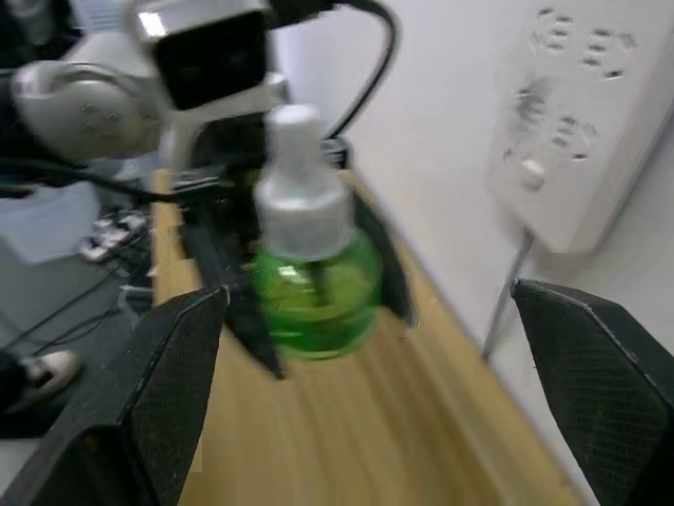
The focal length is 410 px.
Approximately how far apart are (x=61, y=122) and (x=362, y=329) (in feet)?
0.639

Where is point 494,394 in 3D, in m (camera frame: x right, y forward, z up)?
(0.143, 0.374, -0.130)

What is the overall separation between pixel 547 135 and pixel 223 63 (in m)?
0.172

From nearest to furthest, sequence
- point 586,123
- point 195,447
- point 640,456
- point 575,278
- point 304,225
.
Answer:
point 640,456 → point 195,447 → point 304,225 → point 586,123 → point 575,278

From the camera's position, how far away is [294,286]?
0.128 meters

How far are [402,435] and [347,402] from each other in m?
0.056

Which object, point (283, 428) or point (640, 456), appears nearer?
point (640, 456)

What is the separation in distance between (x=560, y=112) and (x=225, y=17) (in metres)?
0.169

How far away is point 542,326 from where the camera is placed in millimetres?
92

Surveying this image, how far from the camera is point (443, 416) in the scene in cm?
35.9

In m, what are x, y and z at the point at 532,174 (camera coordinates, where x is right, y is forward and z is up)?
(0.114, 0.238, 0.045)

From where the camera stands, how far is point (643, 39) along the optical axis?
0.532ft

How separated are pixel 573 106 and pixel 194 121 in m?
0.179

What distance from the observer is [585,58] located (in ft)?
0.613

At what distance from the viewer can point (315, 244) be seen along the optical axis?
0.124m

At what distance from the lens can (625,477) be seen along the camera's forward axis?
65 millimetres

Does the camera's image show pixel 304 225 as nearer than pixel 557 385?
No

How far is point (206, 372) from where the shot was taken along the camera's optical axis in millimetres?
89

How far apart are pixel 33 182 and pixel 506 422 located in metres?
0.395

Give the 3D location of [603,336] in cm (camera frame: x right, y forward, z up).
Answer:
(4.6, 7.0, -1.5)

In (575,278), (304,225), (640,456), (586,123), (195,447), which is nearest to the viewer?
(640,456)

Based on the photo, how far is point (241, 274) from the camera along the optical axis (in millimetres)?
139
